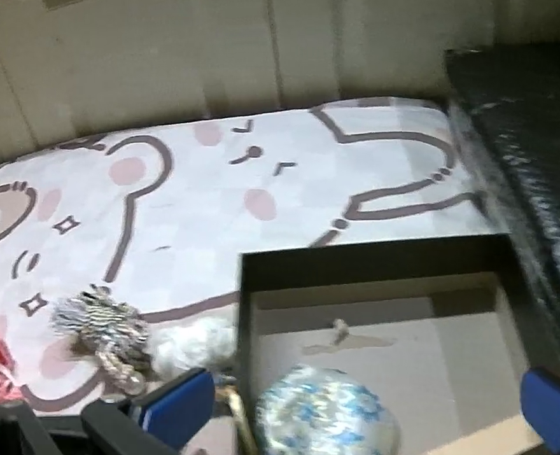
Depth reading at the black-walled box at (380, 258), in centimeters? Tell me briefly.
=> 33.2 centimetres.
What's the range from the camera to the blue-and-white patterned ball at (326, 430), in centimeters? Tell me briefly.
=> That's 27.4 centimetres.
At what distance from the camera does point (193, 125) appear, in centimeters? Tell me briefly.
=> 54.8 centimetres, roughly.
depth of point (327, 375)
Measure in centimeters. Tell me briefly.
=> 29.8 centimetres from the camera.
Give me the depth of point (484, 98). Measure in centimeters. Tell me briefly.
=> About 40.9 centimetres from the camera.
Estimate how far from the lens point (414, 83) is. Measure in centimeters. Tell me briefly.
=> Maybe 53.7 centimetres.
How far away does point (72, 188) sit from the point where this was shot, in centimeters? Tell me briefly.
=> It's about 51.6 centimetres away.
From where this photo was taken, how far away is point (364, 125), in centimeters? Tell me briefly.
=> Point (364, 125) sits about 51.4 centimetres away.
